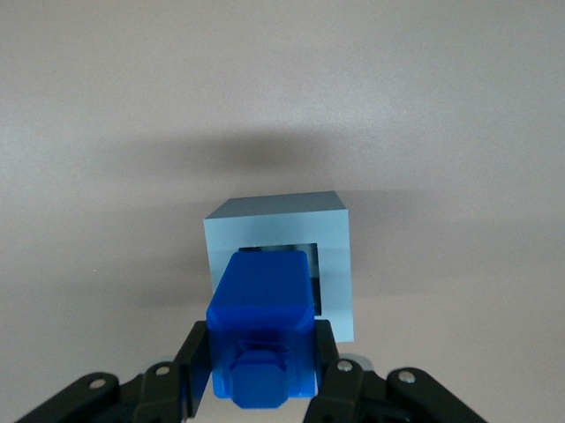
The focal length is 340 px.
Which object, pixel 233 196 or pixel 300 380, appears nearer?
pixel 300 380

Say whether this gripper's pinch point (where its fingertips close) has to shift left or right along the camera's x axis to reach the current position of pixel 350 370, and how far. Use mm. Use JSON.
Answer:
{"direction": "right", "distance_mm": 29}

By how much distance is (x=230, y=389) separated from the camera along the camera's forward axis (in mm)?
132

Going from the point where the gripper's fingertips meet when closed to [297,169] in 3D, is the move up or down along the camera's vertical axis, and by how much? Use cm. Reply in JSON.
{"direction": "up", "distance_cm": 8.9}

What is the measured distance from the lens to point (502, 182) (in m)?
0.283

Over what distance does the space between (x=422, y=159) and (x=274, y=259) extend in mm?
164

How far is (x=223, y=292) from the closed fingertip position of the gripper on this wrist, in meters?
0.025

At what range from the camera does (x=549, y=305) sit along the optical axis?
0.303m

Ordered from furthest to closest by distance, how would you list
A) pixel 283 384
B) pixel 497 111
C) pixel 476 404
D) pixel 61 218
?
pixel 476 404 > pixel 61 218 > pixel 497 111 > pixel 283 384

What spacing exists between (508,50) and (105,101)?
1.071ft

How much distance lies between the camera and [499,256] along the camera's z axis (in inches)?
11.66

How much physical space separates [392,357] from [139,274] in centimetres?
24.8

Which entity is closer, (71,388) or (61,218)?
(71,388)

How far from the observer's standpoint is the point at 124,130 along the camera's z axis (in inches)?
11.25

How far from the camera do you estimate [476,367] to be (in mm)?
318

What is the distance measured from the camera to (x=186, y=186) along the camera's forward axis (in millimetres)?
294

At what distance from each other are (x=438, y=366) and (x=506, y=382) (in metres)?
0.067

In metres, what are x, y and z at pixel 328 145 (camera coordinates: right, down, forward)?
(0.035, -0.055, 0.282)

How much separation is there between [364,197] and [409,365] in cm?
16.8

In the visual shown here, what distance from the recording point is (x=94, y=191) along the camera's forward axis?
11.71 inches

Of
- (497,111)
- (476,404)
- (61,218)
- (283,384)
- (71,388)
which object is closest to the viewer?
(71,388)

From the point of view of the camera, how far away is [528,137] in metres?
0.276

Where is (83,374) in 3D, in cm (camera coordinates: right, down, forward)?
(-20.2, 16.1, 33.4)

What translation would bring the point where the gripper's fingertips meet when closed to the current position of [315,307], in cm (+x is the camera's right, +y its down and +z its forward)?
(2.9, 1.2, 7.6)

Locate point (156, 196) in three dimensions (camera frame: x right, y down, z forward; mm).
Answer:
(-113, -13, 296)

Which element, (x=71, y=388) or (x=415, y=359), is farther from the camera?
(x=415, y=359)

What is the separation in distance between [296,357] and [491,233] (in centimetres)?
23.3
